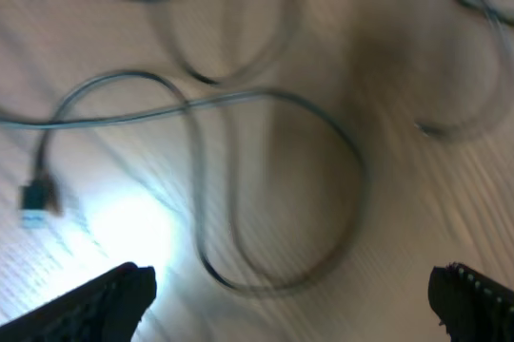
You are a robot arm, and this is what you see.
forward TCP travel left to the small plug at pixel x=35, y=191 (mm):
123
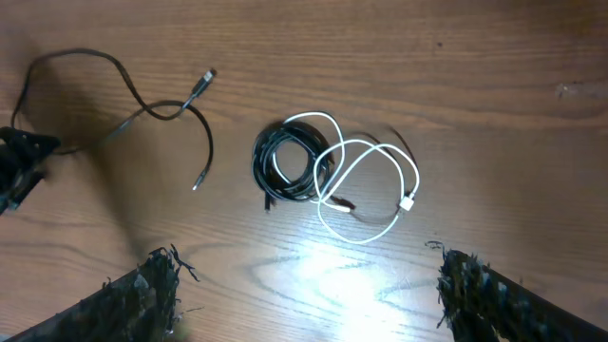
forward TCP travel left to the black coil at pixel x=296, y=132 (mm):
316
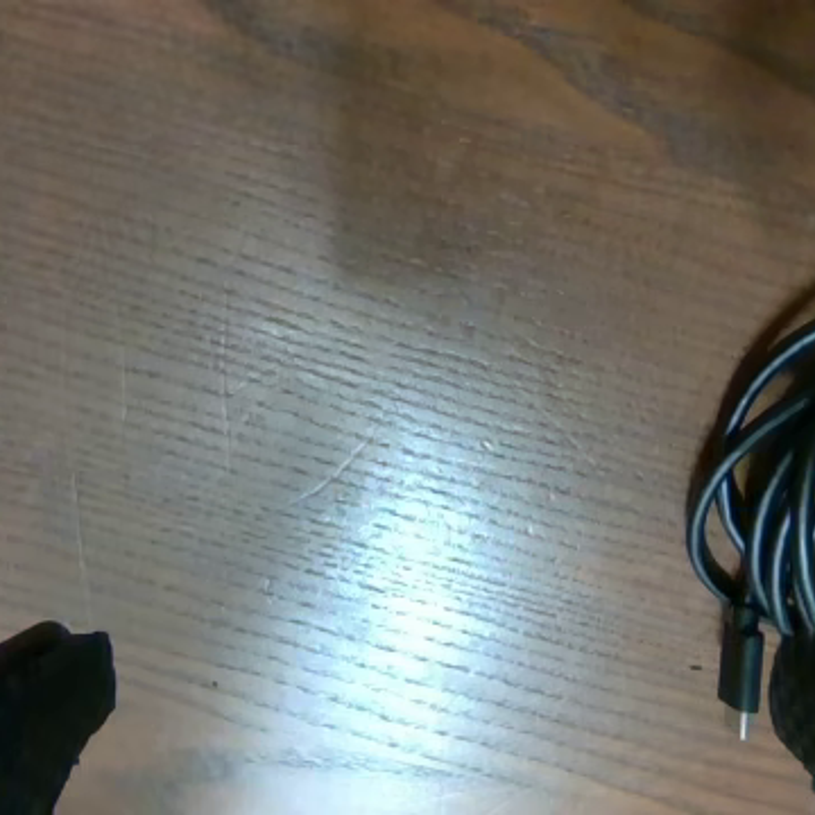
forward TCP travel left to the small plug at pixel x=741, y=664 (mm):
71
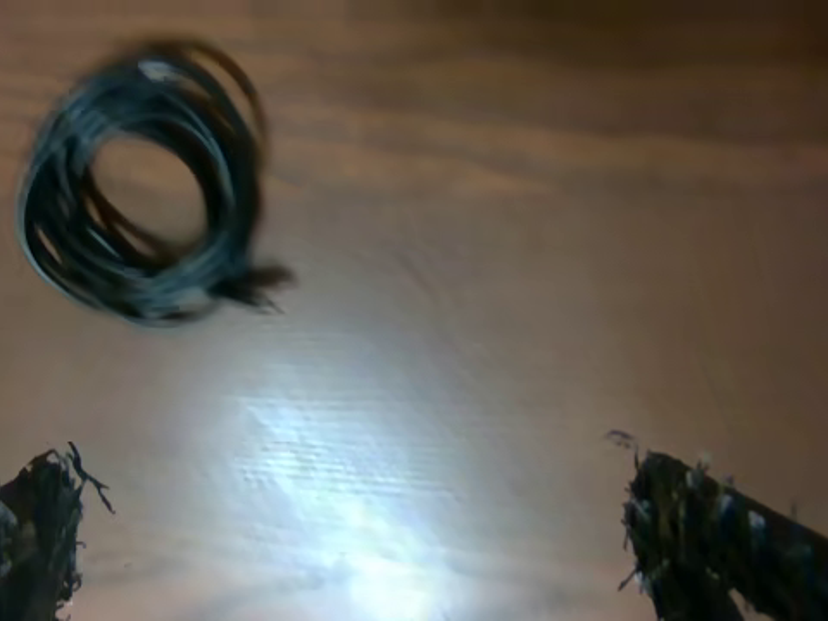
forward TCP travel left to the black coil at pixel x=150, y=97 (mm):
179
